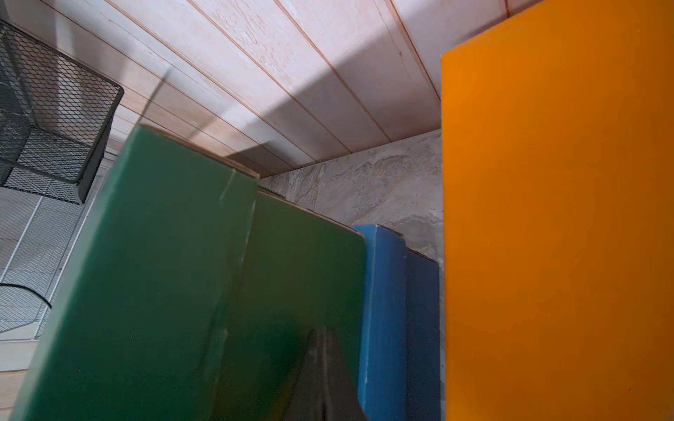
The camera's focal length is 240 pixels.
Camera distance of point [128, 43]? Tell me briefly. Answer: That's 27.1 cm.
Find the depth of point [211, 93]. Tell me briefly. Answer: About 32.6 cm.
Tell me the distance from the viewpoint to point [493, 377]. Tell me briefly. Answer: The depth is 9.2 cm.
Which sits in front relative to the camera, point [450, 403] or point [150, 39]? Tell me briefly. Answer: Point [450, 403] is closest.
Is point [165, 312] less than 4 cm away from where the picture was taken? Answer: Nope.
